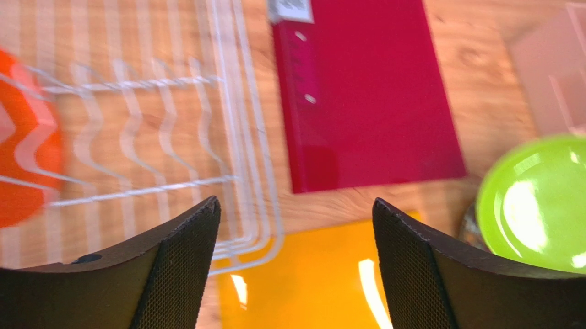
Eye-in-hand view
(1) To get to the orange plate located at [31, 145], must the dish rack located at [139, 63] move right or left in the picture?
Options: right | left
Solution: left
(2) Is the lime green round plate located at [532, 194] located right or left of the gripper in the camera view?
Options: left | right
Solution: right
(3) vertically in the picture, does the dish rack located at [139, 63] go down or up to reach the lime green round plate located at [532, 194]?
Options: down | up
Solution: down
